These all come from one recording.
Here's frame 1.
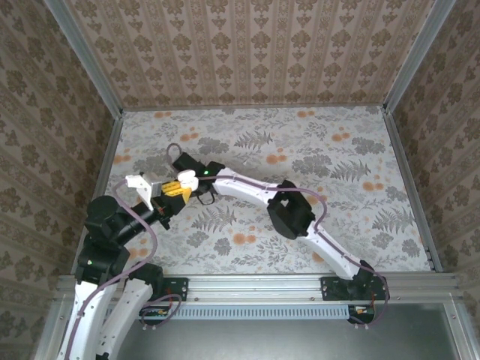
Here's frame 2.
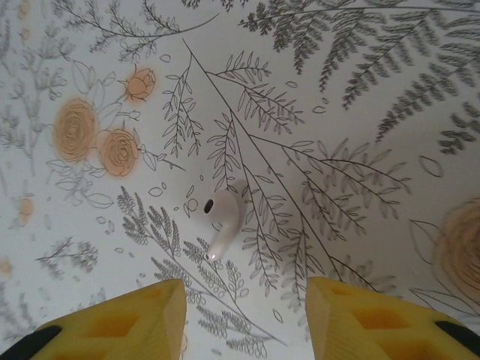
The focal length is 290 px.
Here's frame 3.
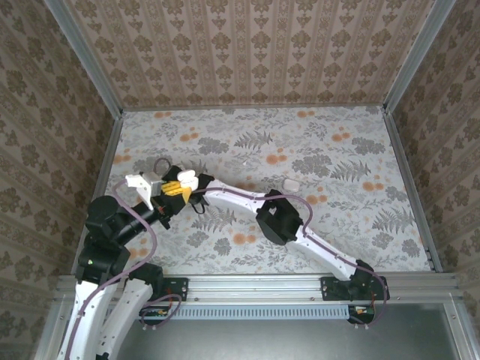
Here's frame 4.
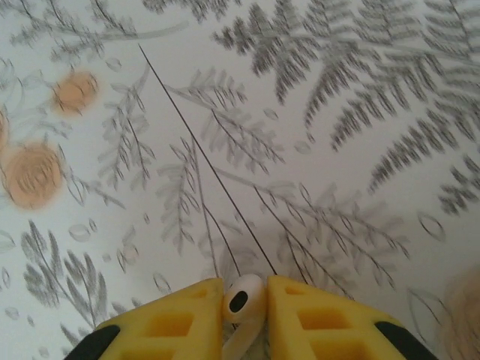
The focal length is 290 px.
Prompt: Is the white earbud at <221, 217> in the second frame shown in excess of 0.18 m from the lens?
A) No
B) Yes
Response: A)

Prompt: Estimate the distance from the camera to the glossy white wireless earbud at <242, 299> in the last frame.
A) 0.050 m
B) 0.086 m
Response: B)

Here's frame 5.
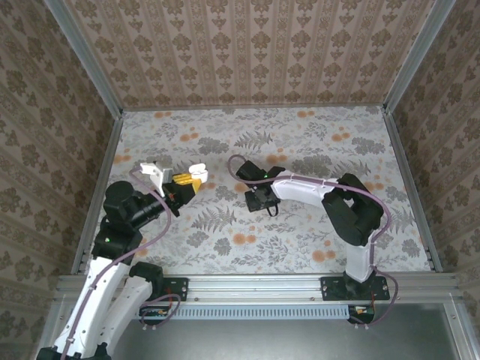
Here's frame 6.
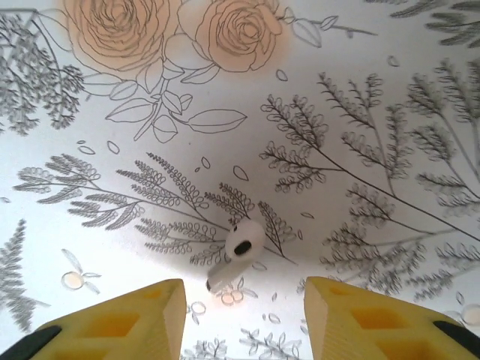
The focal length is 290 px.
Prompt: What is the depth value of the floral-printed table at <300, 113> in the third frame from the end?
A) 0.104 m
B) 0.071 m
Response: A)

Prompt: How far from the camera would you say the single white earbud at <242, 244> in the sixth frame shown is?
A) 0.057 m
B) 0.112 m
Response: B)

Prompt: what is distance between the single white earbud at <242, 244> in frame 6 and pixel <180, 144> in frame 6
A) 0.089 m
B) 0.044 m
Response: B)

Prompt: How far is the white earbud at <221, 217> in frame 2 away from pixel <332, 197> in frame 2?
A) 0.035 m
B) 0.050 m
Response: B)

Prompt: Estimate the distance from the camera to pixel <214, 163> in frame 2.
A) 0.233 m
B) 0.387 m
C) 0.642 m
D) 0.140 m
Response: D)

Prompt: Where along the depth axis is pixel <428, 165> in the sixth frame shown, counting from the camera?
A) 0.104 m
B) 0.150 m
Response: A)

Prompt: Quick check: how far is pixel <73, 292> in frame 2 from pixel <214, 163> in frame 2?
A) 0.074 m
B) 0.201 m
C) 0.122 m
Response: C)

